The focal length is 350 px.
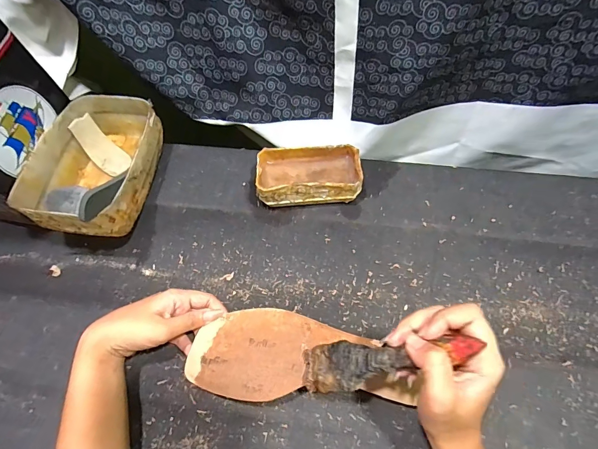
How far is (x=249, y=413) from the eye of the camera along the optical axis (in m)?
0.34

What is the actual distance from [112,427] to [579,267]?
0.52 metres

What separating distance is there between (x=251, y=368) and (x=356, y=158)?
10.31 inches

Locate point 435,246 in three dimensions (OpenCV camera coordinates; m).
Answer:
(0.163, 0.026, 0.419)

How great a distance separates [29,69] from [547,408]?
2.142 ft

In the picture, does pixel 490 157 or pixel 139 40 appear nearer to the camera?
pixel 139 40

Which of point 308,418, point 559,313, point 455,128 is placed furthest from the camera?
point 455,128

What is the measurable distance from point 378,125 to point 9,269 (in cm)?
56.1

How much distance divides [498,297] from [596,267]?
117 mm

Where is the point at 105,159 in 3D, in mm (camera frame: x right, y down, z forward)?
(-261, -88, 473)

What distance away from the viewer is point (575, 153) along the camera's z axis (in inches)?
25.02

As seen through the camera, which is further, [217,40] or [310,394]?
[217,40]

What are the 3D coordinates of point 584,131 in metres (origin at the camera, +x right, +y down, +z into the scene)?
(0.485, -0.158, 0.594)

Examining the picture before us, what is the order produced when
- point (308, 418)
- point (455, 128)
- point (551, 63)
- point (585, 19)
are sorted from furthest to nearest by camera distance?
point (455, 128)
point (551, 63)
point (585, 19)
point (308, 418)

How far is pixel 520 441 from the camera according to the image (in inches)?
12.43

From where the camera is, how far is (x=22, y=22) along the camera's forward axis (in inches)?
19.34

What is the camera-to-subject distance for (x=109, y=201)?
37.7 centimetres

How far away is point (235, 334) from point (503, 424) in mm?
264

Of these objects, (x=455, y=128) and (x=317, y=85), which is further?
(x=455, y=128)

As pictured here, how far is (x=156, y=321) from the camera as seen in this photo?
1.064 ft

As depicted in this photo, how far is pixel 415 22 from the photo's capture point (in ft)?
1.42

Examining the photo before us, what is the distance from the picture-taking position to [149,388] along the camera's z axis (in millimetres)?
355

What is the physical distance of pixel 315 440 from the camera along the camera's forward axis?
32.7cm
